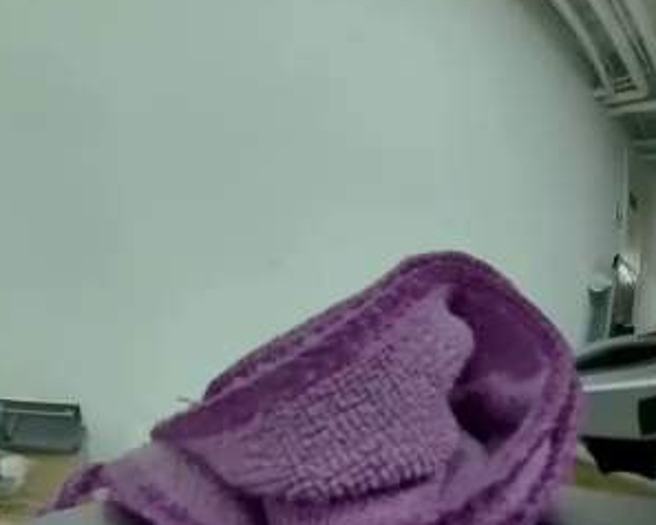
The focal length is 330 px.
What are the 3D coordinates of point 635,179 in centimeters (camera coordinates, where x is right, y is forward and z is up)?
(299.2, 253.7, 86.5)

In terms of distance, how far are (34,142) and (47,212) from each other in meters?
0.15

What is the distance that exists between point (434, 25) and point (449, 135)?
16.86 inches

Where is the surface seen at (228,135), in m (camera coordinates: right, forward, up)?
(-0.232, 0.745, 0.300)

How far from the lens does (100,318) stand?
2.042 ft

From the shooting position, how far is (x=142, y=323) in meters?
0.67

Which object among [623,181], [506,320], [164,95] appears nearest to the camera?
[506,320]

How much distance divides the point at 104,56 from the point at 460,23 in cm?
124.8

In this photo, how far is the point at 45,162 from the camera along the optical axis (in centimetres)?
55.3

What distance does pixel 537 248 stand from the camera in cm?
146.4

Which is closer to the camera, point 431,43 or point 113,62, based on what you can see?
point 113,62

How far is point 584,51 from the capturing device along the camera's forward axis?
1761 millimetres

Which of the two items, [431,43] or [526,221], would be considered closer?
[431,43]

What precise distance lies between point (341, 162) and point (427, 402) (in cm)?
88.9

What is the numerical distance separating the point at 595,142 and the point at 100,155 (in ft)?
8.92

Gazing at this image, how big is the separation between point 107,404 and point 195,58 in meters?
0.81

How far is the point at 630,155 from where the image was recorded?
2.43 m

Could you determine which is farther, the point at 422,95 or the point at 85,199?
the point at 422,95

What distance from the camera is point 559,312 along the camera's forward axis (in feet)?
5.41

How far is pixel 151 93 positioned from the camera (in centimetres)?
65.0

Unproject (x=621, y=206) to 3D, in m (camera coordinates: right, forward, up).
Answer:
(2.479, 2.267, 0.518)

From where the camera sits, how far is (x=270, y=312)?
2.667 ft

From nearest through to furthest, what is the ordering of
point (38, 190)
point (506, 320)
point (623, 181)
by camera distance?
point (506, 320) < point (38, 190) < point (623, 181)
